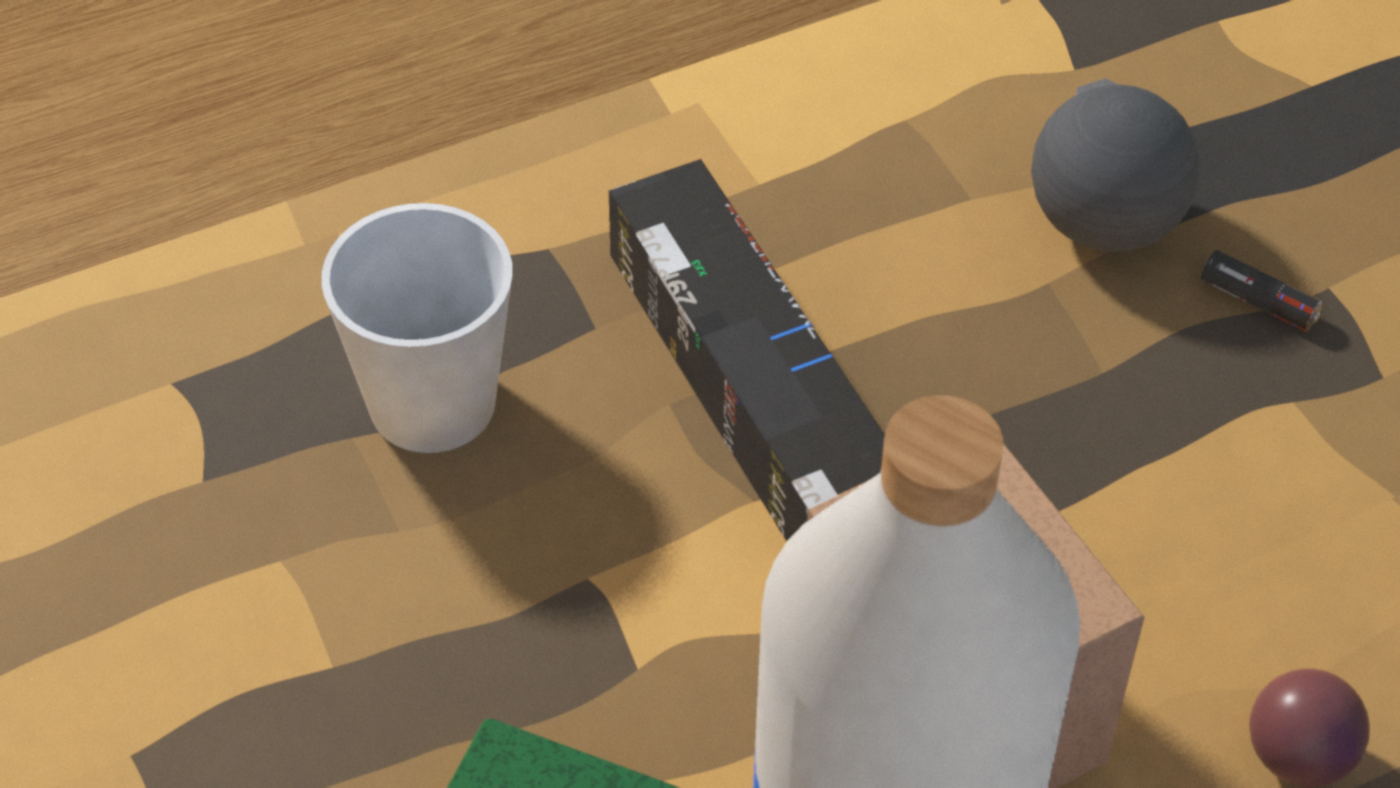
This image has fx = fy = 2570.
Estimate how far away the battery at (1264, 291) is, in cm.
108.7
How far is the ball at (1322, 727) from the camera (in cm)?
90.0
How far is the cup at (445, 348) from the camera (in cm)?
104.1
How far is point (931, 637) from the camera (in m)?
0.669
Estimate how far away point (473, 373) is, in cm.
99.9
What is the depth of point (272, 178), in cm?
206.6
